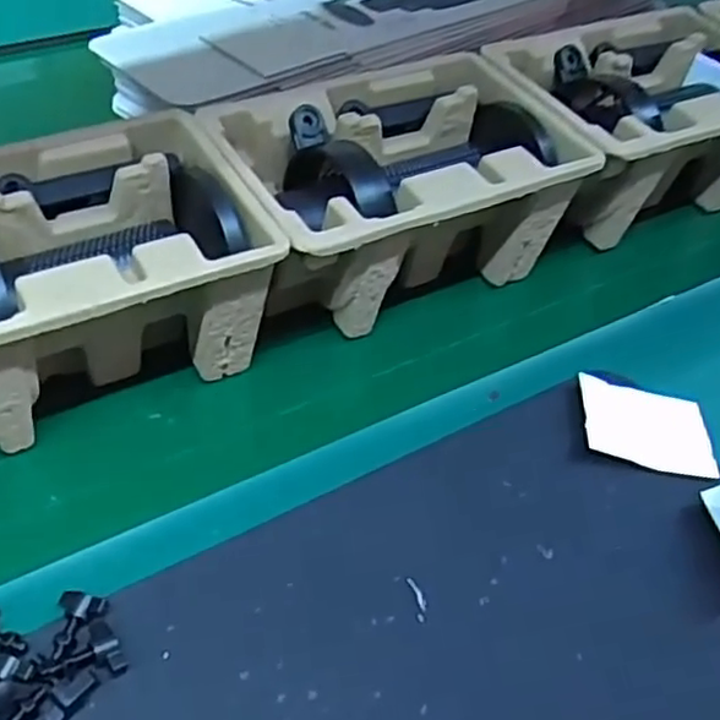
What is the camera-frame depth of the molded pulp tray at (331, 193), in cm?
53.2
